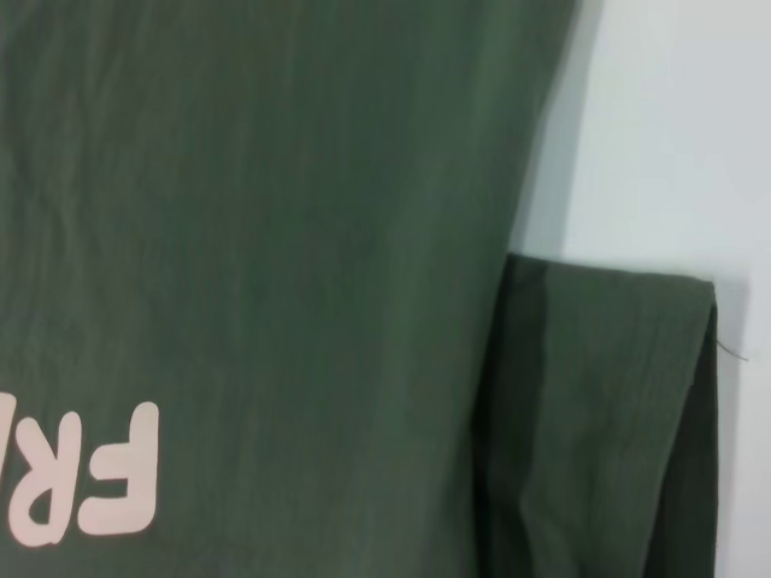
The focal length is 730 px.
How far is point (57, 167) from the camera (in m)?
0.332
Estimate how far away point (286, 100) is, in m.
0.292
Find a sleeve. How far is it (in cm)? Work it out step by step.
Position in the image: (602, 422)
Edge pixels: (476, 416), (716, 416)
Span in pixels = 716 - 476 = 240 px
Real span: about 6.7 cm
Depth = focal length * real span / span in pixels = 730 * 6.7 / 240 = 20.4 cm
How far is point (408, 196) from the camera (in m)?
0.253
